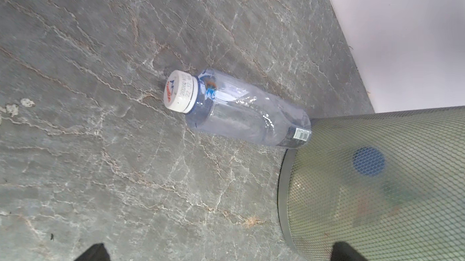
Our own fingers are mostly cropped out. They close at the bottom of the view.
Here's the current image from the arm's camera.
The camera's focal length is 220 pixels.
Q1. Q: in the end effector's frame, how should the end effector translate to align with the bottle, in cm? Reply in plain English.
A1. 2.9 cm to the right and 0.7 cm up to line up with the bottle.

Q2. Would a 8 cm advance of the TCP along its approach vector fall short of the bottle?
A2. yes

